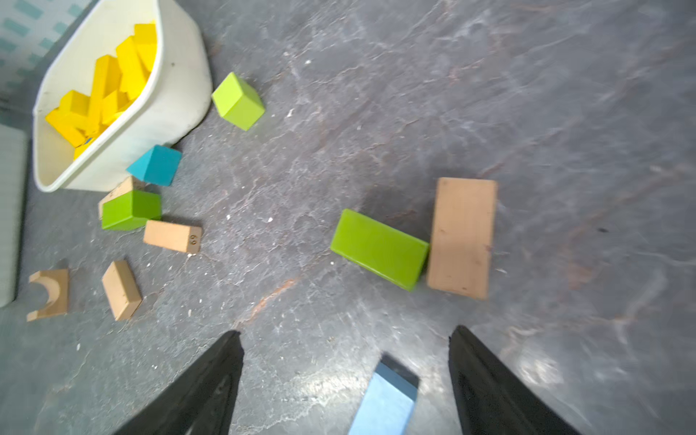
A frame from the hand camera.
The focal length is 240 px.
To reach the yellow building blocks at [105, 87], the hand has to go left.
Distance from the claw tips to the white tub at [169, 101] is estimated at twenty-six centimetres.
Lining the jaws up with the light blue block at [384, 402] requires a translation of three centimetres right and nine centimetres down.
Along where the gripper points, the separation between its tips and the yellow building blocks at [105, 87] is twenty-six centimetres.
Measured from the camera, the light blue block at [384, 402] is sixteen centimetres away.
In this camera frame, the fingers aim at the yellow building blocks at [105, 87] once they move up.
